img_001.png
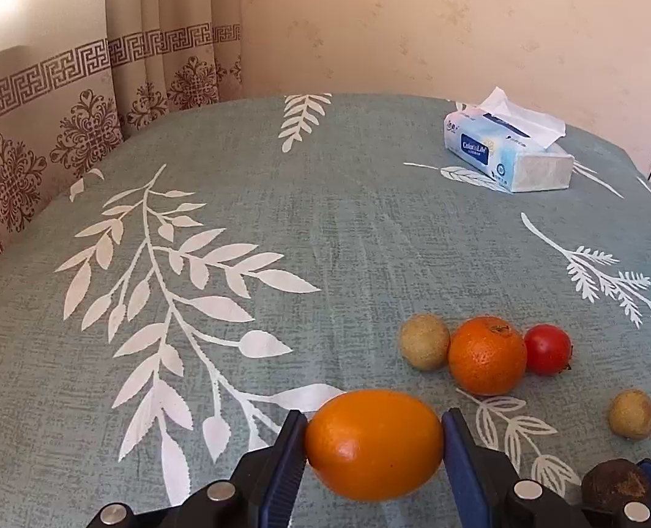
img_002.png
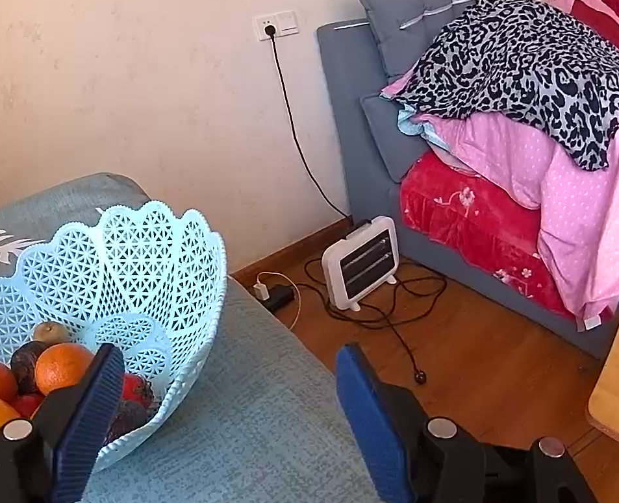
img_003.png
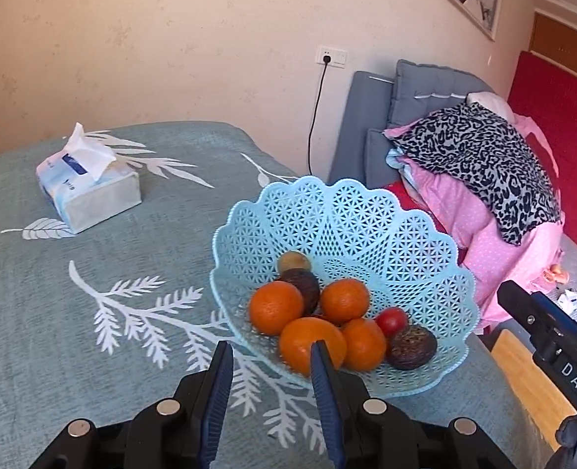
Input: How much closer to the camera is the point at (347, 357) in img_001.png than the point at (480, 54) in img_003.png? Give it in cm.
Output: 166.8 centimetres.
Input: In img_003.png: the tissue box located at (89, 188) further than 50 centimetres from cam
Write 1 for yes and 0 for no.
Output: 0
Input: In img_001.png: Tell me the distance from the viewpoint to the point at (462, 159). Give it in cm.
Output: 39.3 centimetres.
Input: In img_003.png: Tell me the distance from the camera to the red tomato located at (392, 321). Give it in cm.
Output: 22.1 centimetres.
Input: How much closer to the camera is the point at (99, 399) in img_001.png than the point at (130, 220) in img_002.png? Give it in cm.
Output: 9.8 centimetres.
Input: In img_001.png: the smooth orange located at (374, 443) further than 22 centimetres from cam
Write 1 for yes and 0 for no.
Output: 0
